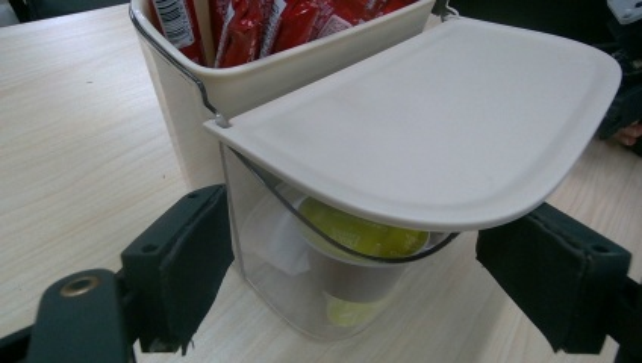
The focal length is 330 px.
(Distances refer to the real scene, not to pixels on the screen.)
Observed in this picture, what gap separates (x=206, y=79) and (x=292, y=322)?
139 millimetres

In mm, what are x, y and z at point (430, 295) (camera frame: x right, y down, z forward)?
(70, 73, 211)

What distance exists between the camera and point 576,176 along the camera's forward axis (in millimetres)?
307

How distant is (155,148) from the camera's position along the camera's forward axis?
25.5 cm

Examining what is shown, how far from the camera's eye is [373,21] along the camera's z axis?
14.2 cm

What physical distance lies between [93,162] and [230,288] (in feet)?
0.47

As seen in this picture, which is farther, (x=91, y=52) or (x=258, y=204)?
(x=91, y=52)

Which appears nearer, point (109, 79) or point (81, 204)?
point (81, 204)

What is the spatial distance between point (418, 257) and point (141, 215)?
0.19 m

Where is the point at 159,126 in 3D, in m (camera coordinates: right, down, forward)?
(-0.134, -0.046, 0.272)

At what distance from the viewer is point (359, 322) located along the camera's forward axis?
182 mm

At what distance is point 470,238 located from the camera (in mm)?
244

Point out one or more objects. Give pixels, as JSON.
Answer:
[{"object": "lidded clear container", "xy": [333, 288]}]

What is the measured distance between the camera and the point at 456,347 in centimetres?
19.2

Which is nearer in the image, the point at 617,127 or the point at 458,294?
the point at 458,294

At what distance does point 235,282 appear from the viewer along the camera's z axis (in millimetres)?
198

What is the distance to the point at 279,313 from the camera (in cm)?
18.8

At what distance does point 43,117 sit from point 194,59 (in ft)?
0.65
